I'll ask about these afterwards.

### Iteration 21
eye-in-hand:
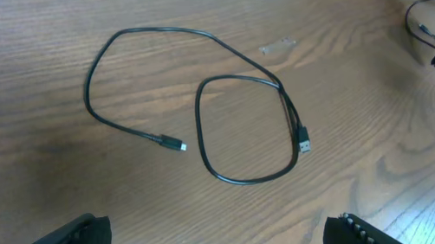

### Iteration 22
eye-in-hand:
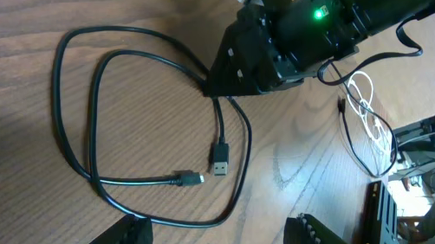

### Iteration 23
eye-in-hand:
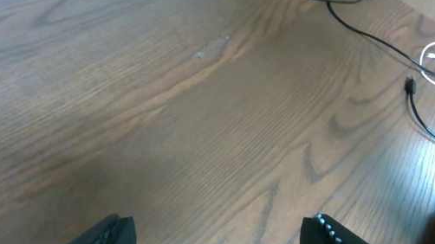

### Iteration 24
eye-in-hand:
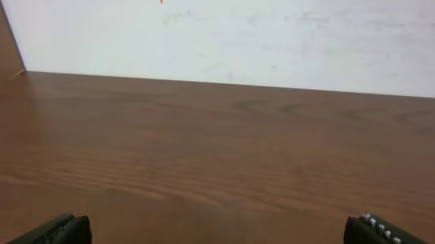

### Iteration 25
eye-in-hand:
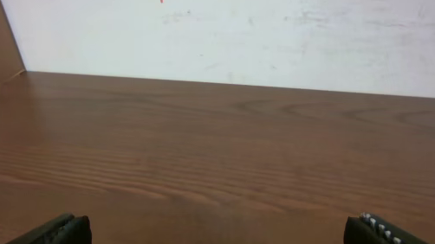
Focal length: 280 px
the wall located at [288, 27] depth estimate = 21.7 inches
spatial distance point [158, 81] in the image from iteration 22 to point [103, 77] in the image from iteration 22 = 2.0 inches
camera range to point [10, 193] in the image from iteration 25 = 13.1 inches
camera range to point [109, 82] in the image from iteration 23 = 16.0 inches
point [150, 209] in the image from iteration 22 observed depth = 8.3 inches
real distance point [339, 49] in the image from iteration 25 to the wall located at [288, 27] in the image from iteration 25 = 4.4 inches
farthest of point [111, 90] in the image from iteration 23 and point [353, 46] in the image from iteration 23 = point [353, 46] in the image from iteration 23
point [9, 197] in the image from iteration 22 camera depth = 6.2 inches
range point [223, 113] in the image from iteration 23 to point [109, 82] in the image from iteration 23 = 6.7 inches
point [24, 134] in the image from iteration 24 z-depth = 17.4 inches
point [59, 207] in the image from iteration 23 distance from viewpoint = 12.0 inches
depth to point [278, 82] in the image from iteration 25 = 23.9 inches
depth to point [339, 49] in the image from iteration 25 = 21.9 inches
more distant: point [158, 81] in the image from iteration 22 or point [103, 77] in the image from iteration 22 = point [158, 81] in the image from iteration 22
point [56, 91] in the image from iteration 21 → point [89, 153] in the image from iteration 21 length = 2.9 inches
